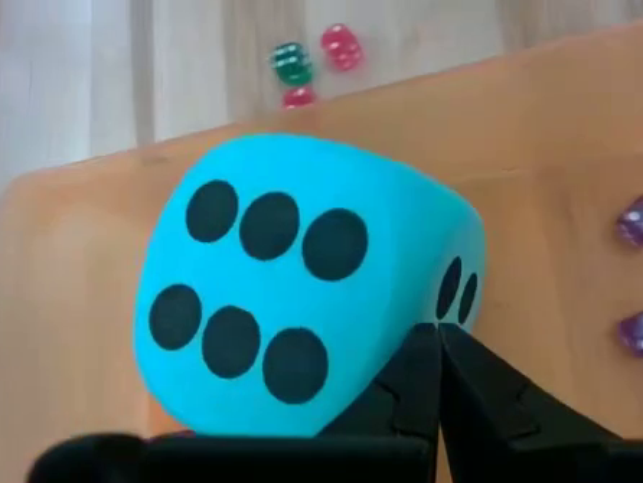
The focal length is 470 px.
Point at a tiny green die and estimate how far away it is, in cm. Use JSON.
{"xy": [291, 62], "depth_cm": 21.0}
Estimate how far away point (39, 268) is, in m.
0.249
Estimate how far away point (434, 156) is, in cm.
19.5
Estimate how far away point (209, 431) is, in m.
0.111
